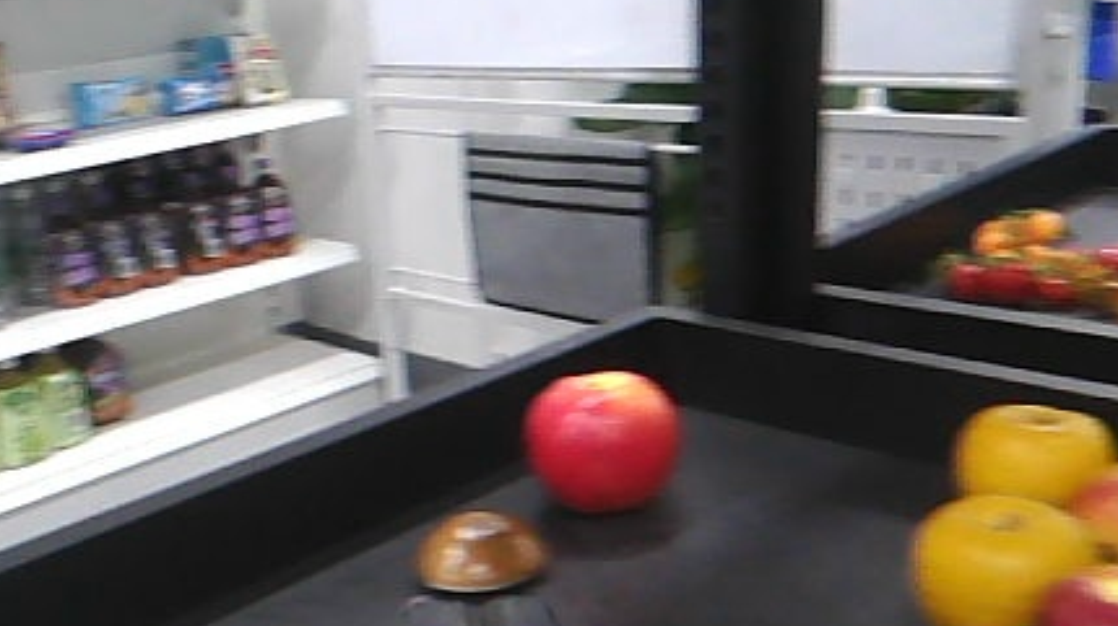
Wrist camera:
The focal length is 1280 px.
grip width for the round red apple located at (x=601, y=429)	3.9 inches
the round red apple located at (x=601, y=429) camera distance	31.7 inches
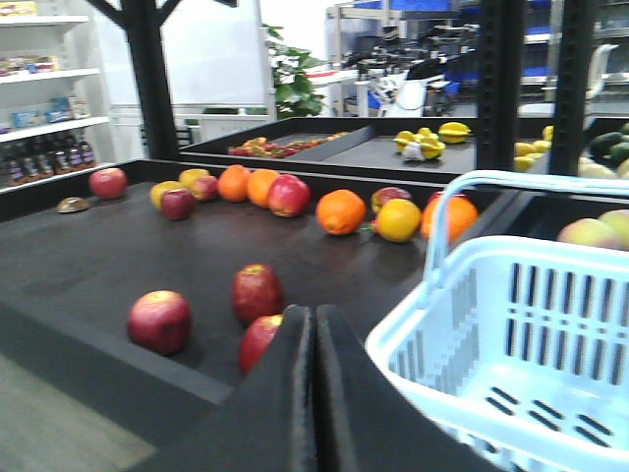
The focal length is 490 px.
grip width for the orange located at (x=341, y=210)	3.7 inches
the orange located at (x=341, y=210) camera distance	37.0 inches
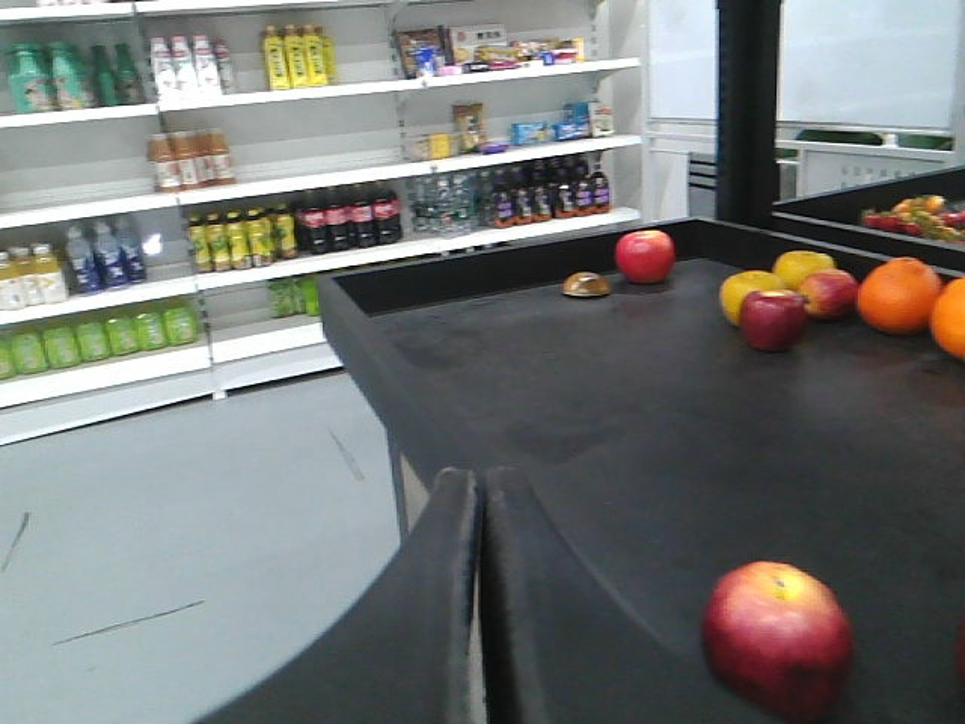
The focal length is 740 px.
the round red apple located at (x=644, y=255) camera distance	47.3 inches
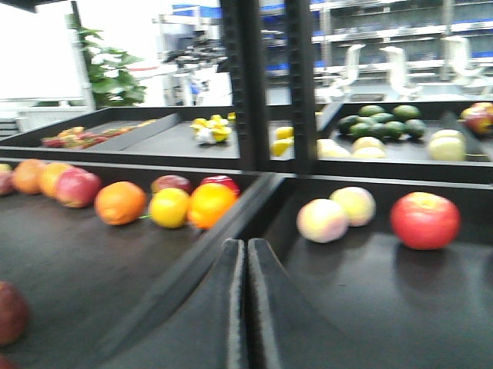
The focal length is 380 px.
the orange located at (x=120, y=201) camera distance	31.1 inches
